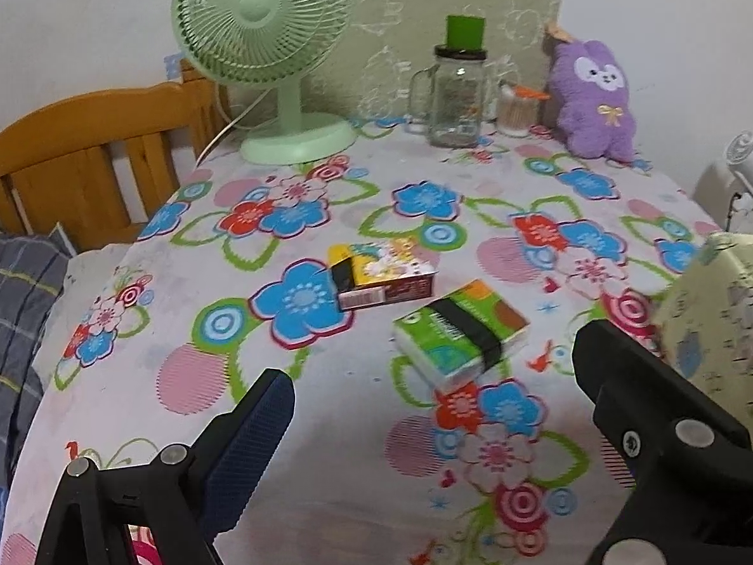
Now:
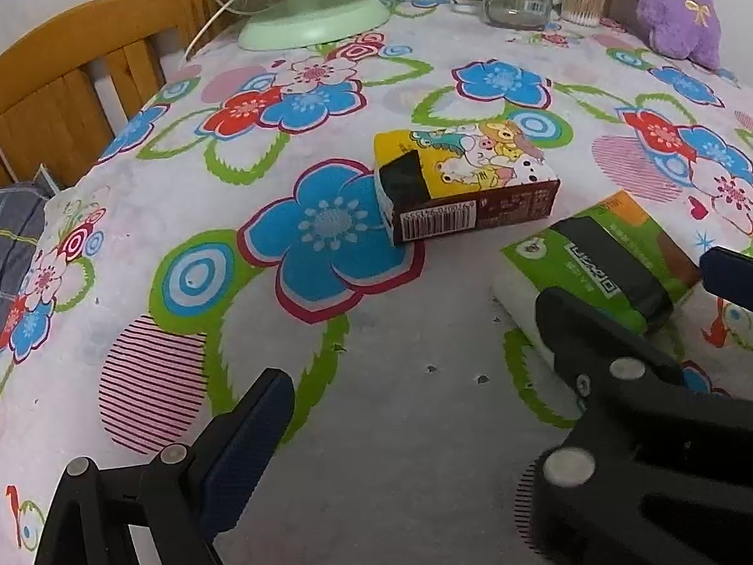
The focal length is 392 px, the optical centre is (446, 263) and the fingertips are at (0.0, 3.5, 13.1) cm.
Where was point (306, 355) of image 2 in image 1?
[286, 366]
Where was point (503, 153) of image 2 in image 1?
[402, 258]
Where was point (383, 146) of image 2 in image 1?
[333, 254]
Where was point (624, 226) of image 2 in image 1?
[472, 300]
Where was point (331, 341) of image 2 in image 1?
[299, 359]
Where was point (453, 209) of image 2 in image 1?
[369, 291]
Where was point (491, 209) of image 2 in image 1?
[392, 292]
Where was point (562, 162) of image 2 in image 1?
[451, 260]
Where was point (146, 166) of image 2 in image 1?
[179, 249]
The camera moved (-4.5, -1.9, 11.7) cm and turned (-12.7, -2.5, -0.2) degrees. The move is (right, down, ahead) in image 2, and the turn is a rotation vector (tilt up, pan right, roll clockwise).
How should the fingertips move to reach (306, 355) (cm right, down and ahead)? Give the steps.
Match in image 1: (286, 366)
Lens distortion: too large to triangulate
Estimated depth ≈ 12.8 cm
Right of the camera ≈ -4.9 cm
Down from the camera ≈ 3.2 cm
Offset = (right, down, depth) - fingertips = (-4.9, 3.2, 12.8) - (0.0, 3.5, 13.1) = (-4.9, -0.3, -0.3) cm
Is that point where the fingertips would close? maybe
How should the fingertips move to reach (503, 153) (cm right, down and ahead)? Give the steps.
Match in image 1: (402, 258)
Lens distortion: small
With the camera's turn undone = (402, 258) rotated by (12.7, 2.5, 0.2) degrees = (419, 169)
Disparity in x = 419 - 503 = -84 px
Pixels from centre = 419 - 446 = -27 px
Depth = (focal length * move right - pixels from centre * move ahead) / disparity = (392 * (-4.5) - (-27) * 11.7) / (-84) = (-1764 - (-315.9)) / (-84) = -1448.1 / (-84) = 17.2 cm
Right of the camera ≈ 2.6 cm
Down from the camera ≈ -5.0 cm
Offset = (right, down, depth) - fingertips = (2.6, -5.0, 17.2) - (0.0, 3.5, 13.1) = (2.6, -8.5, 4.1) cm
Is that point where the fingertips would close? no
